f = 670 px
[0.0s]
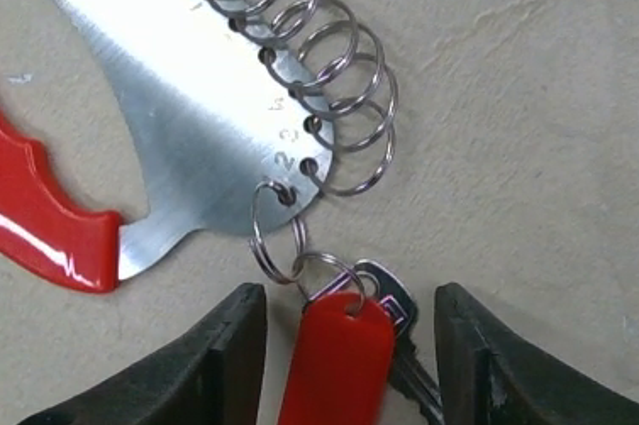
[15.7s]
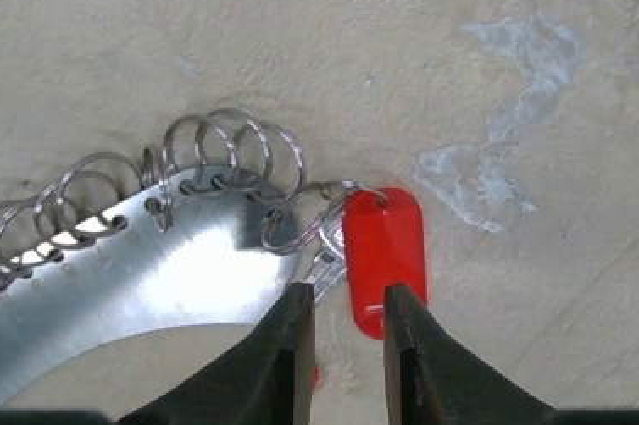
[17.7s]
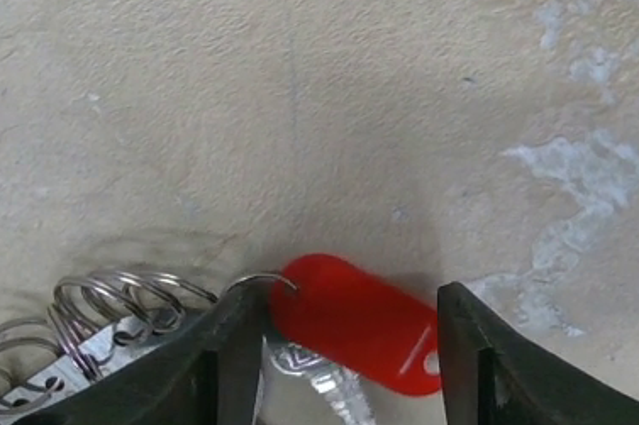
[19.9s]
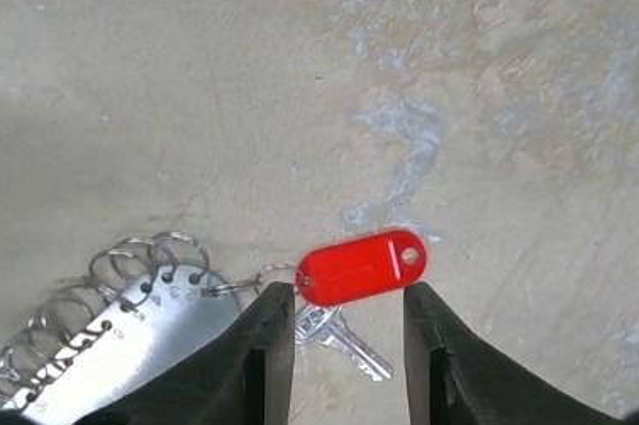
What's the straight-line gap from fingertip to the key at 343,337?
10.7 cm
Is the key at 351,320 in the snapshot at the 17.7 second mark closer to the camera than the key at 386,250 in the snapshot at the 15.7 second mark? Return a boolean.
true
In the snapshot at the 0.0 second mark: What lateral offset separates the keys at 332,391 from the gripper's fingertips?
left 0.4 cm
